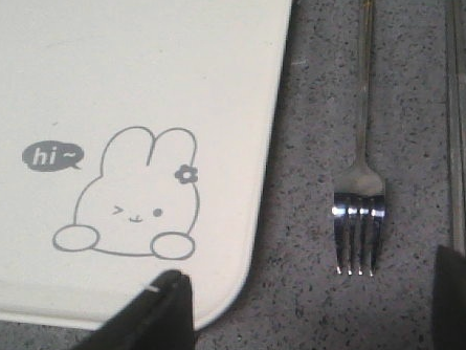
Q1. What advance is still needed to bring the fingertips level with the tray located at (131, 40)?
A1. About 21.1 centimetres.

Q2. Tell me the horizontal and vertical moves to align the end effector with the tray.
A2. Go 10.7 centimetres to the left and 3.1 centimetres up.

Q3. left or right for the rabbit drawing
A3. I'm going with left.

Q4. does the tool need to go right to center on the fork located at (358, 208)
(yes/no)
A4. Yes

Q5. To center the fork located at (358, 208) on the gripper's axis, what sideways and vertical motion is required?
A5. To center the fork located at (358, 208) on the tool axis, the gripper moves 2.1 centimetres to the right and 3.6 centimetres down.

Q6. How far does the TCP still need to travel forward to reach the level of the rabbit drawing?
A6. 12.7 centimetres more.

